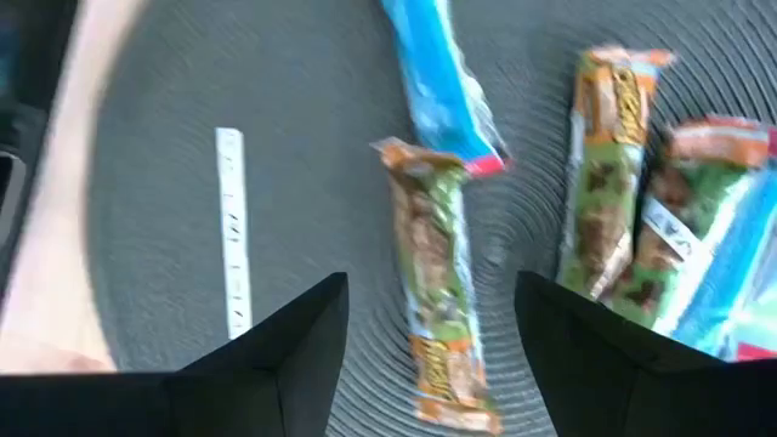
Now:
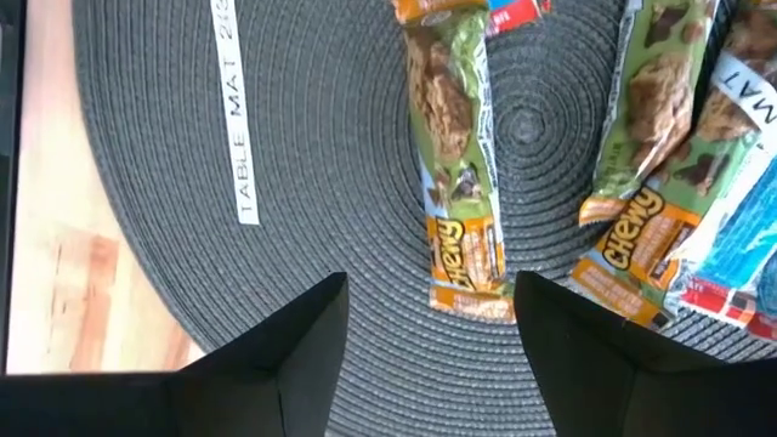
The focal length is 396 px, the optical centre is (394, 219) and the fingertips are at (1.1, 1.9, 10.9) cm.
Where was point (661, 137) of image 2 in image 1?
[608, 265]
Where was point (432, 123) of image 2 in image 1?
[417, 256]
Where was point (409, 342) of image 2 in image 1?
out of view
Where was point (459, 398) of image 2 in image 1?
out of view
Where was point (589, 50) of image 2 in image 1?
[545, 189]
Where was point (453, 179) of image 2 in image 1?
[436, 304]
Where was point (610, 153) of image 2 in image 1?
[568, 276]
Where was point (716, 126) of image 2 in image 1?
[652, 257]
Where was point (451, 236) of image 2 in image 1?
[436, 354]
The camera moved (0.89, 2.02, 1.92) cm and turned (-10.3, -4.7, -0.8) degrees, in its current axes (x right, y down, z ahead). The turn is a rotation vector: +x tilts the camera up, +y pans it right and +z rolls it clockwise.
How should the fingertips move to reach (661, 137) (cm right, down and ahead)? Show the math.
In image 1: (608, 265)
Lens distortion: small
Corrected for the turn = (608, 265) rotated by (10.3, 4.7, 0.8) degrees = (651, 197)
Disparity in y = 197 - 137 = 60 px
Pixels from centre = 197 - 219 = -22 px
Depth = (focal length * move down - pixels from centre * move ahead) / disparity = (396 * 2.02 - (-22) * 1.92) / 60 = (799.92 - (-42.24)) / 60 = 842.16 / 60 = 14.0 cm
Right of the camera ≈ 9.6 cm
Down from the camera ≈ -2.9 cm
From the fingertips = (right, down, depth) - fingertips = (9.6, -2.9, 14.0) - (1.1, 1.9, 10.9) = (8.5, -4.8, 3.1) cm
Between the fingers? no
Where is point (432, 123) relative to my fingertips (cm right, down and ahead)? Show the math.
In image 1: (417, 256)
Lens distortion: small
Corrected for the turn = (417, 256) rotated by (10.3, 4.7, 0.8) degrees = (450, 185)
Disparity in y = 185 - 123 = 62 px
Pixels from centre = 185 - 219 = -34 px
Depth = (focal length * move down - pixels from centre * move ahead) / disparity = (396 * 2.02 - (-34) * 1.92) / 62 = (799.92 - (-65.28)) / 62 = 865.2 / 62 = 14.0 cm
Right of the camera = (x - centre x) * depth / focal length = (432 - 394) * 14.0 / 396 = 1.3 cm
Down from the camera = (y - centre y) * depth / focal length = (123 - 219) * 14.0 / 396 = -3.4 cm
From the fingertips = (right, down, depth) - fingertips = (1.3, -3.4, 14.0) - (1.1, 1.9, 10.9) = (0.2, -5.3, 3.1) cm
Between the fingers? no
